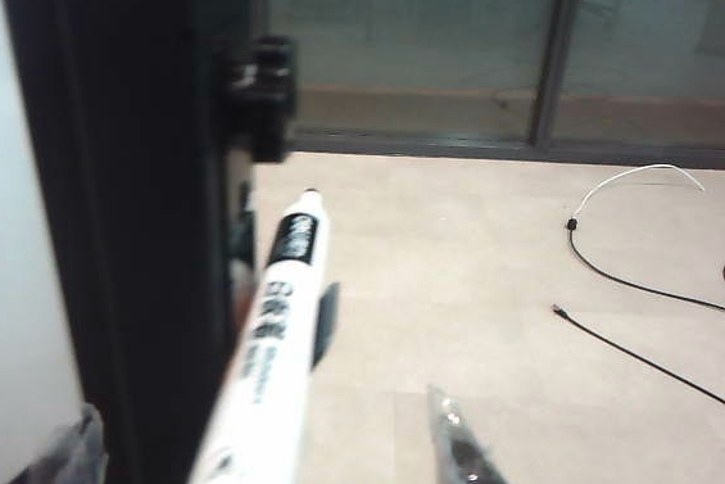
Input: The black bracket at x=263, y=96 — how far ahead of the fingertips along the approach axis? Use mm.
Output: About 33 mm, forward only.
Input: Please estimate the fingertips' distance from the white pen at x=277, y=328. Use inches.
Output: It measures 1 in.
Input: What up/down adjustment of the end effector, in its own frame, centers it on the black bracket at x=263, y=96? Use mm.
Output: It's 44 mm up in the gripper's frame.
